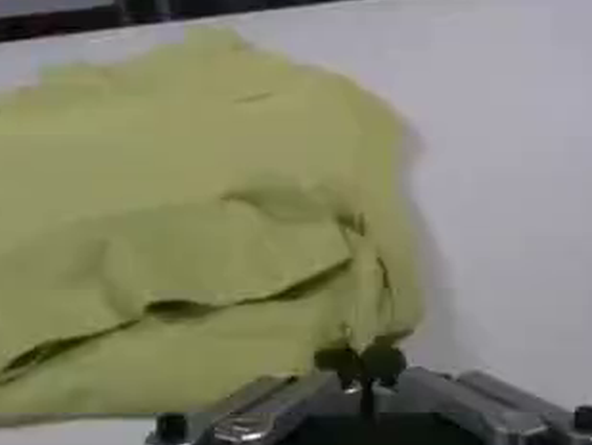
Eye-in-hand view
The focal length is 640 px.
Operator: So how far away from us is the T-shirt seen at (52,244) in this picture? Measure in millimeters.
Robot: 299 millimeters
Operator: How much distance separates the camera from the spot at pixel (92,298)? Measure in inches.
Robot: 10.6 inches
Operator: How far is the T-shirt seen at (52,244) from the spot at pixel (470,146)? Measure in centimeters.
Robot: 22.1 centimeters
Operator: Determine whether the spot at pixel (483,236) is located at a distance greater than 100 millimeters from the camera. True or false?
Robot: True
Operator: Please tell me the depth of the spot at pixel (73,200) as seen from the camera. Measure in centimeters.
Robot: 34.9 centimeters
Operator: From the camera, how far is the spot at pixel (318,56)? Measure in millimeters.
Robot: 487 millimeters
